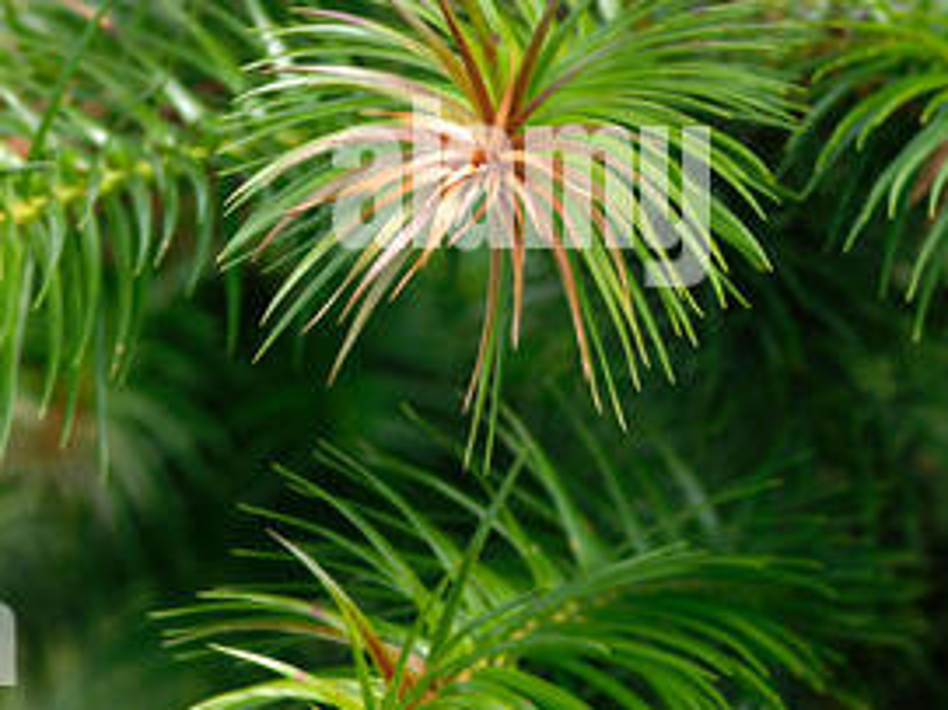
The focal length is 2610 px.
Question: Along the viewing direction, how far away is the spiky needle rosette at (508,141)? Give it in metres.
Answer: Maybe 0.393 metres.

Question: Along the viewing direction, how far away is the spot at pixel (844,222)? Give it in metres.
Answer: Maybe 0.482 metres.

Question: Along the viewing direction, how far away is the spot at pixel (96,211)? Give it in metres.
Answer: Maybe 0.481 metres.

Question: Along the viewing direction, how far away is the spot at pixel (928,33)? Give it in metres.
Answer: Maybe 0.447 metres.

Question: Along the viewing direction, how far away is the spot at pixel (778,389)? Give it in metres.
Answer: Maybe 0.526 metres.

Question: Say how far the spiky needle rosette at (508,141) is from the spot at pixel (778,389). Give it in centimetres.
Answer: I get 15.0 centimetres.

